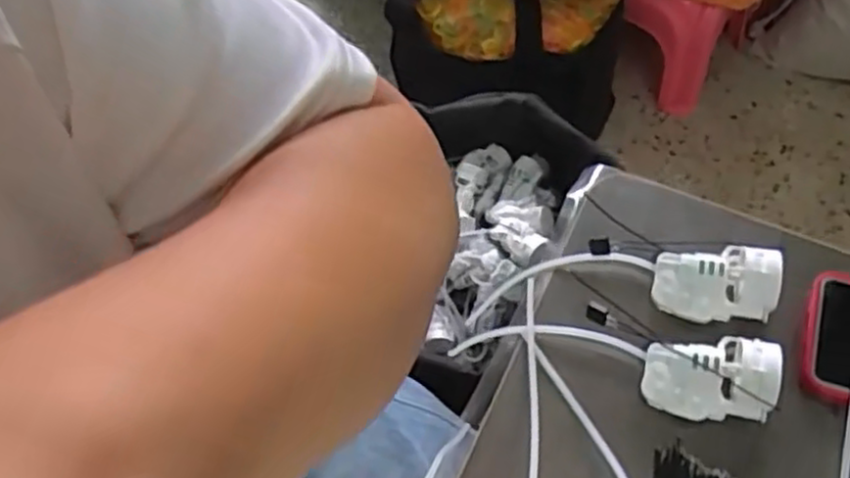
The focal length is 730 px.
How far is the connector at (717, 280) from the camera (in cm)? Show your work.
Endpoints: (651, 285), (782, 284)
True size ≈ 7.4 cm
Apparent size = sqrt((782 - 651)^2 + (285 - 284)^2) = 131 px
Distance = focal length * true size / apparent size = 730 * 7.4 / 131 = 41.2 cm
